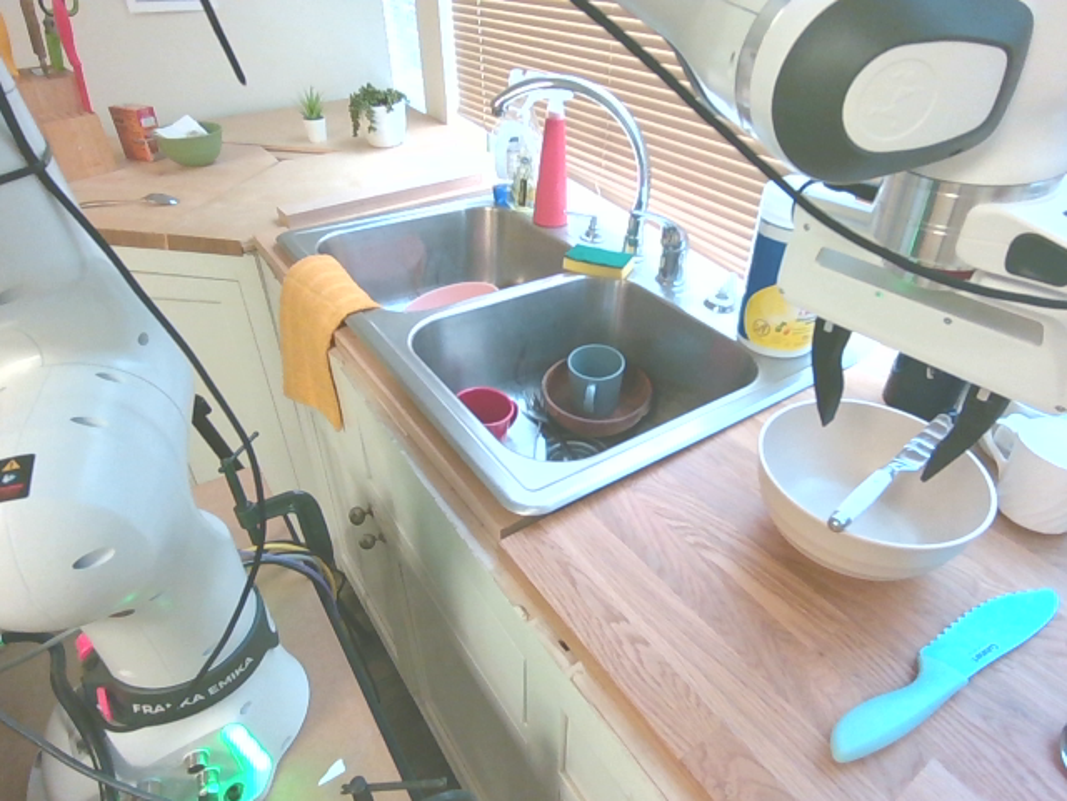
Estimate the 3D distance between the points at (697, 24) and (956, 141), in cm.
15.9
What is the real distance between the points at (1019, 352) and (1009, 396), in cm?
3.7
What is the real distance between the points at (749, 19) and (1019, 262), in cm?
18.6
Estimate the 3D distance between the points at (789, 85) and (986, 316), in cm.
19.2
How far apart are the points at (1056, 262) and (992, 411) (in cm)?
11.1
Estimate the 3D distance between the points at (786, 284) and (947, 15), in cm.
22.4
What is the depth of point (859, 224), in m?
0.418
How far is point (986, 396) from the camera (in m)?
0.402
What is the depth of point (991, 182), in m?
0.330
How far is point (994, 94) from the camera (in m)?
0.289
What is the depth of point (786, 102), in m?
0.300
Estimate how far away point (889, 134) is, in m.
0.297
